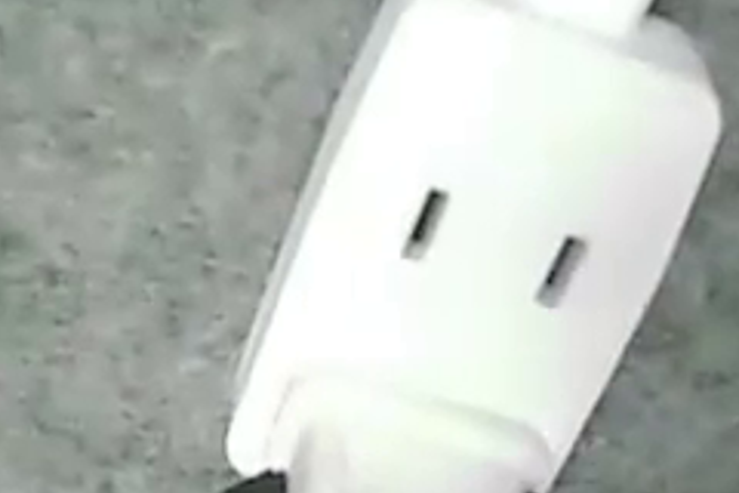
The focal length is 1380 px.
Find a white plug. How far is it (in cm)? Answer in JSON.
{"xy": [521, 137], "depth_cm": 11.2}
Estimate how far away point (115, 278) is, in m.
0.128
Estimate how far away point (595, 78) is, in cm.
11.0
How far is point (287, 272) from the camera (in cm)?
12.1
